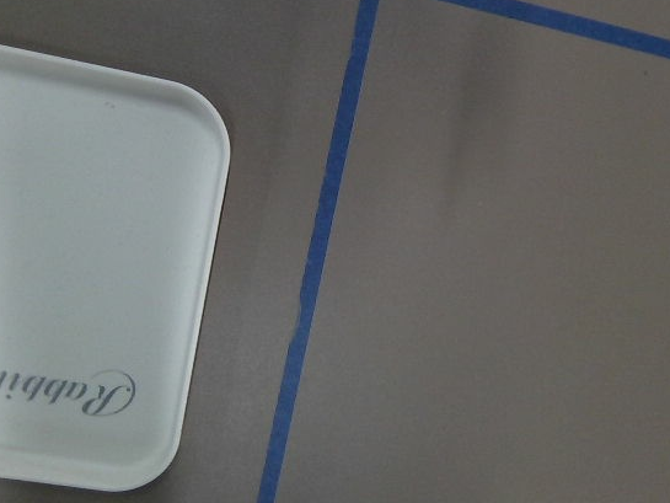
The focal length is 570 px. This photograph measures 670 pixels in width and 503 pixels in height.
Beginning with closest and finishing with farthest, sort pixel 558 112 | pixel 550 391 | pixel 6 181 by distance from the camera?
pixel 6 181 < pixel 558 112 < pixel 550 391

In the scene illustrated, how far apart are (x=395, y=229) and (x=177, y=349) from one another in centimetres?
13.9

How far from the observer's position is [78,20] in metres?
0.287

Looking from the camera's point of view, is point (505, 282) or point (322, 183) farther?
point (505, 282)

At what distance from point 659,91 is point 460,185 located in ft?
0.420

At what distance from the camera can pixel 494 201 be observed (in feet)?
1.062

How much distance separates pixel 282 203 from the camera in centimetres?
31.2

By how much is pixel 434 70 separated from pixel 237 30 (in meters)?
0.108

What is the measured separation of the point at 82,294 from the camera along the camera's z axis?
1.007 ft

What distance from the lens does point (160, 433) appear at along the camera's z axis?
0.324 m

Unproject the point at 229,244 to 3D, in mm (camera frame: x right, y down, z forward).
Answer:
(-58, -4, 312)

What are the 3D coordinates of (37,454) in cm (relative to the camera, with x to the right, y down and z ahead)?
(-16.5, 11.3, 31.9)

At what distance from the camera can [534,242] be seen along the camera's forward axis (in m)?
0.330

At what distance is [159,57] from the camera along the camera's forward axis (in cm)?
29.3

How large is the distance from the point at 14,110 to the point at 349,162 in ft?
0.574

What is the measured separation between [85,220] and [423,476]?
0.804 feet

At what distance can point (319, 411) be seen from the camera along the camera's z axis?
0.334 meters

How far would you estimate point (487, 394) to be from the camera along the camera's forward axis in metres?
0.343

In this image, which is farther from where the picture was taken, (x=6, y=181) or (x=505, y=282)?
(x=505, y=282)

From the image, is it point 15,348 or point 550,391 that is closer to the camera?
point 15,348

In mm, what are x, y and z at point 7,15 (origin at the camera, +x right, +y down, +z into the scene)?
(-165, -119, 283)

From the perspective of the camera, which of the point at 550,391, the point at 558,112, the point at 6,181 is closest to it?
the point at 6,181

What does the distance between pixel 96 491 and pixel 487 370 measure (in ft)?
0.778
